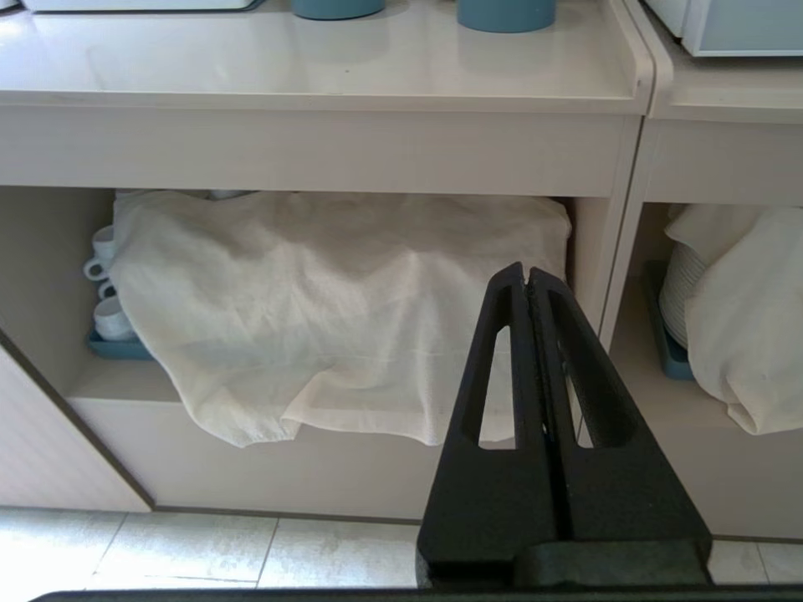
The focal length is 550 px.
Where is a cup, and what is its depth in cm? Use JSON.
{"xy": [112, 320], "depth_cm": 87.9}
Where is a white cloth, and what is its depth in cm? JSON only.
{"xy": [301, 295], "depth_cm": 80.2}
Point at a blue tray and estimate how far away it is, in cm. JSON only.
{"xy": [673, 354], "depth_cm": 87.6}
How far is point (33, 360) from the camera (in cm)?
80.1
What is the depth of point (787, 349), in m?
0.79
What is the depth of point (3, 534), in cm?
110.5
